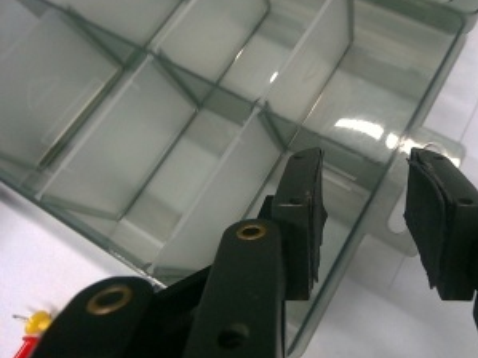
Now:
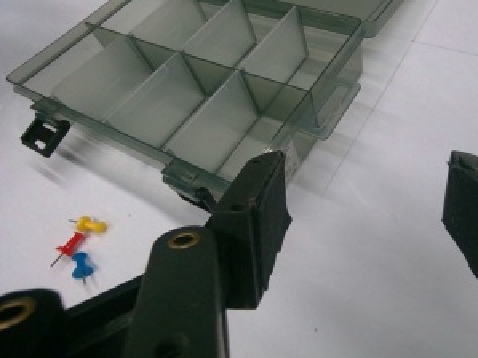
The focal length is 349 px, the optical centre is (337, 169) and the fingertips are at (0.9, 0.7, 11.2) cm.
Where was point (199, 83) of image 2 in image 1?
[189, 94]
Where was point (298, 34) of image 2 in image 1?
[345, 14]
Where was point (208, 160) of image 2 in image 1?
[226, 218]
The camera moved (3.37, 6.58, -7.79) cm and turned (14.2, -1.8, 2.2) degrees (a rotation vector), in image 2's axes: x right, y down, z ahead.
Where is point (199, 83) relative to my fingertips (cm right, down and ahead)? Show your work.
In image 1: (189, 94)
Lens distortion: small
Corrected for the turn = (189, 94) rotated by (-14.2, 1.8, -2.2) degrees = (204, 187)
Disparity in y = 187 - 83 = 104 px
Pixels from centre = 187 - 169 = 18 px
Depth = (focal length * move down - pixels from centre * move ahead) / disparity = (349 * 6.58 - 18 * (-7.79)) / 104 = (2296.42 - (-140.22)) / 104 = 2436.64 / 104 = 23.4 cm
Right of the camera = (x - centre x) * depth / focal length = (199 - 337) * 23.4 / 349 = -9.3 cm
Down from the camera = (y - centre y) * depth / focal length = (83 - 169) * 23.4 / 349 = -5.8 cm
Offset = (right, down, depth) - fingertips = (-9.3, -5.8, 23.4) - (0.9, 0.7, 11.2) = (-10.2, -6.5, 12.2) cm
Between the fingers? no
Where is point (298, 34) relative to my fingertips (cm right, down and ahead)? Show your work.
In image 1: (345, 14)
Lens distortion: small
Corrected for the turn = (345, 14) rotated by (-14.2, 1.8, -2.2) degrees = (351, 109)
Disparity in y = 109 - 34 = 75 px
Pixels from centre = 109 - 169 = -60 px
Depth = (focal length * move down - pixels from centre * move ahead) / disparity = (349 * 6.58 - (-60) * (-7.79)) / 75 = (2296.42 - 467.4) / 75 = 1829.02 / 75 = 24.4 cm
Right of the camera = (x - centre x) * depth / focal length = (298 - 337) * 24.4 / 349 = -2.7 cm
Down from the camera = (y - centre y) * depth / focal length = (34 - 169) * 24.4 / 349 = -9.4 cm
Offset = (right, down, depth) - fingertips = (-2.7, -9.4, 24.4) - (0.9, 0.7, 11.2) = (-3.6, -10.1, 13.2) cm
Between the fingers? no
